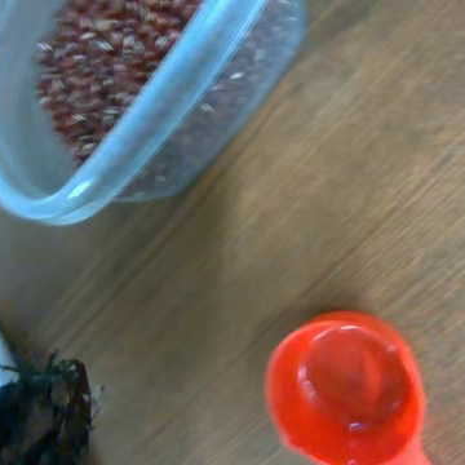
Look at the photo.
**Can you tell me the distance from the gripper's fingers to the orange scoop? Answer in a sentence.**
The Euclidean distance from the gripper fingertips to the orange scoop is 9.4cm.

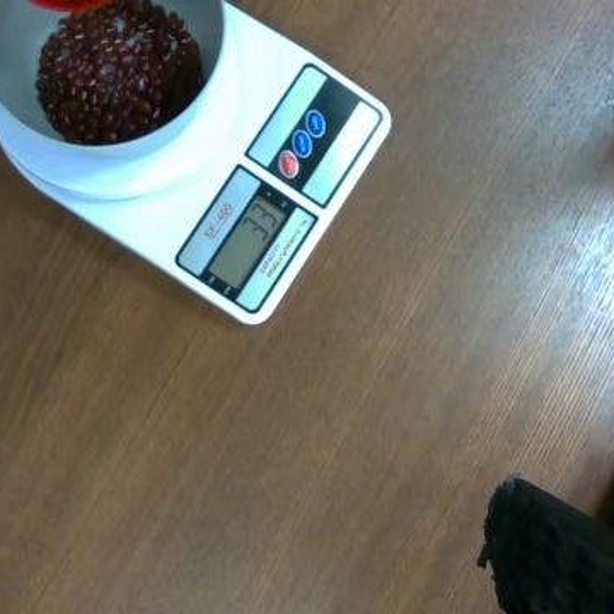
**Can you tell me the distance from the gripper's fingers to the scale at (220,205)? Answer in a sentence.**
The Euclidean distance from the gripper fingertips to the scale is 23.7cm.

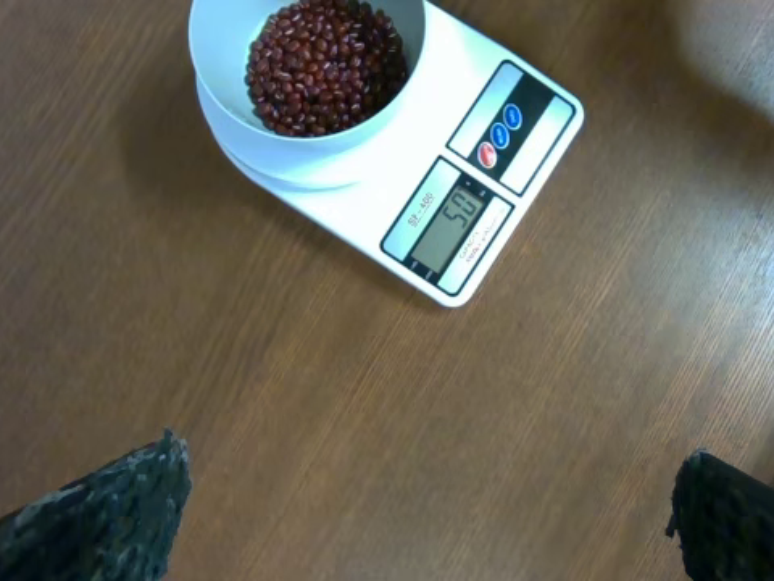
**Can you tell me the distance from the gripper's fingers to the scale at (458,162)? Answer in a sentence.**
The Euclidean distance from the gripper fingertips to the scale is 24.8cm.

